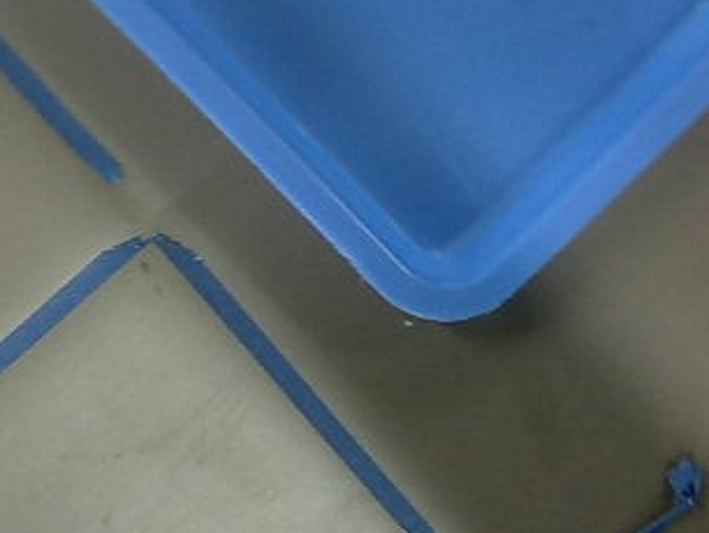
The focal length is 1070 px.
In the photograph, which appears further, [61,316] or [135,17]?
[61,316]

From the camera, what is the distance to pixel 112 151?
0.441m

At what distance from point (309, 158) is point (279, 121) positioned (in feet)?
0.067

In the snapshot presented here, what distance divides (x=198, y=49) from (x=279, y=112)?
4.2 cm

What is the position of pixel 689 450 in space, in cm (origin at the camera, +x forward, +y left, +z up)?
(47.5, -14.4, -8.0)

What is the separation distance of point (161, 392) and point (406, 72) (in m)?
0.170

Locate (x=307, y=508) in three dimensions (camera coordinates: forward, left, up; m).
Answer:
(0.466, 0.021, -0.105)

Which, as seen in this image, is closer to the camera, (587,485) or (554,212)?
(554,212)

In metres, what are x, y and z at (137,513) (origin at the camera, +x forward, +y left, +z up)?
(0.461, 0.094, -0.107)

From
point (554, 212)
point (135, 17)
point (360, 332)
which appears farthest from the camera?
point (360, 332)

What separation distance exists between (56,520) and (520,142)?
0.255 meters

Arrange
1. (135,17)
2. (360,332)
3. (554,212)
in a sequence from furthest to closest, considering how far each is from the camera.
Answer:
(360,332) > (554,212) > (135,17)

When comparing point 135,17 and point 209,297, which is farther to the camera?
point 209,297

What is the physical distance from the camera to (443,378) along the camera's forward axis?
463mm

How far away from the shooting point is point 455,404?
46.5cm

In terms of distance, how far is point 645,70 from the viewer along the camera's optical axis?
1.476 ft

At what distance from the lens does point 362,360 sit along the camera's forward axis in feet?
1.509

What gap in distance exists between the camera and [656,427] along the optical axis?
0.473 meters

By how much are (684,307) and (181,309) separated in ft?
0.701

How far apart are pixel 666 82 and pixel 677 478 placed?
17.0cm

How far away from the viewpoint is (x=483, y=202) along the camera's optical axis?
1.489ft

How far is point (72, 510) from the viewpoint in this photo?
45.9cm

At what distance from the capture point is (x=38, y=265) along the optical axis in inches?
17.50
